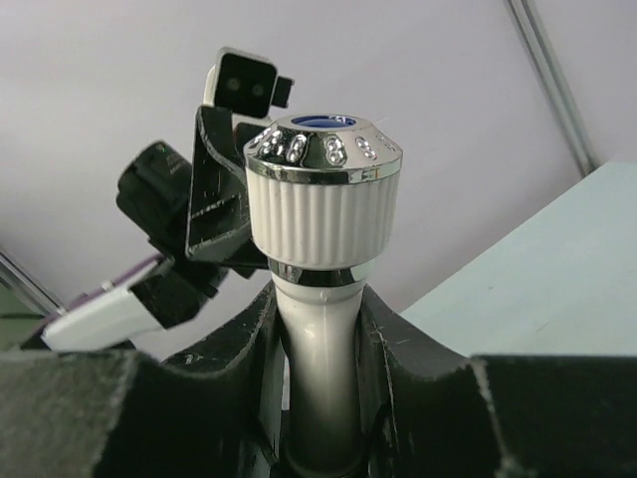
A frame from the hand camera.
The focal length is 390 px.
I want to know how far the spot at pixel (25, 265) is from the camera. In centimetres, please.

65.7 centimeters, roughly.

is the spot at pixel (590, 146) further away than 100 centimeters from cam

nope

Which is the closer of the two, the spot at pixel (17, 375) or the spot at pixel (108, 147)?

Looks like the spot at pixel (17, 375).

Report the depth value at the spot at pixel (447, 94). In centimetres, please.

The spot at pixel (447, 94) sits about 74.3 centimeters away.

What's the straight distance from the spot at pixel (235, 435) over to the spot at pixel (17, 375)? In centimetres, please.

It's about 3.8 centimeters.

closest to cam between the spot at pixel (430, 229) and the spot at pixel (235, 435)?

I'd say the spot at pixel (235, 435).

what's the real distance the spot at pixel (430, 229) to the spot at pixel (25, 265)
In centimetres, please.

Best guess: 74.8 centimeters.

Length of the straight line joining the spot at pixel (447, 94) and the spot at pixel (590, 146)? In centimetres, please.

roughly 33.7 centimeters

